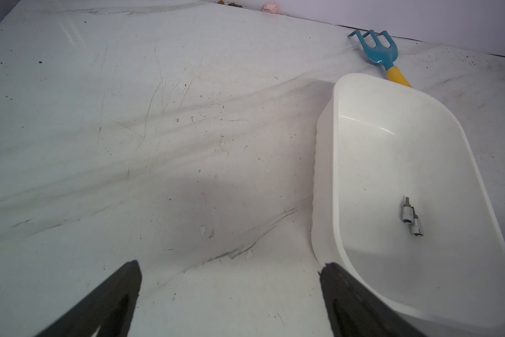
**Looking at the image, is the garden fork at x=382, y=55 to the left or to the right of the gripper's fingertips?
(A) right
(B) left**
(A) right

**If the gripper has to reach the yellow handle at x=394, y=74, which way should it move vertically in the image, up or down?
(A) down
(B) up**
(B) up

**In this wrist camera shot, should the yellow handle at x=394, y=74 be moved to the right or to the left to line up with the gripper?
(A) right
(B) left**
(B) left

